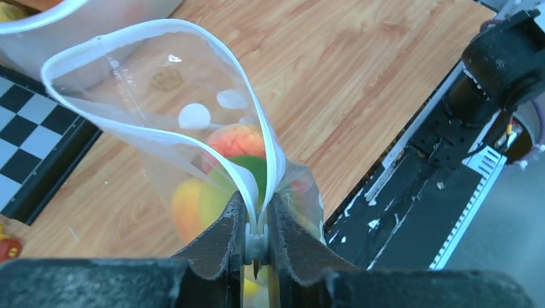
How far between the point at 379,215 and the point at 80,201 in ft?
1.213

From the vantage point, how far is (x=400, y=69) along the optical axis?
0.517m

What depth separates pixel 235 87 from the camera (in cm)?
20.3

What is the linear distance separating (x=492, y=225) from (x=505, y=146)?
0.424 ft

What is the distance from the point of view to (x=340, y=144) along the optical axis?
452 mm

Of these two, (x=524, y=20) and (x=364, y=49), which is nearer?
(x=524, y=20)

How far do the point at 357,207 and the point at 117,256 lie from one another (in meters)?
0.293

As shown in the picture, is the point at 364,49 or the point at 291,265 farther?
the point at 364,49

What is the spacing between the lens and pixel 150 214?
39.3 centimetres

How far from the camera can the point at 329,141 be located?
1.487 ft

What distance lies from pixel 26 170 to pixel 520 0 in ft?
2.719

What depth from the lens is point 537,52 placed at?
347 mm

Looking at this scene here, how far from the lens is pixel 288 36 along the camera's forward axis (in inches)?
20.93

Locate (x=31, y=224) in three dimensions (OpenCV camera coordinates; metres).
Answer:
(-0.286, 0.084, 0.376)

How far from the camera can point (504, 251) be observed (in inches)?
15.77

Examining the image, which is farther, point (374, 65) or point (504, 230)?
point (374, 65)

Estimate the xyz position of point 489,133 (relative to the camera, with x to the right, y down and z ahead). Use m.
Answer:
(0.309, -0.029, 0.477)
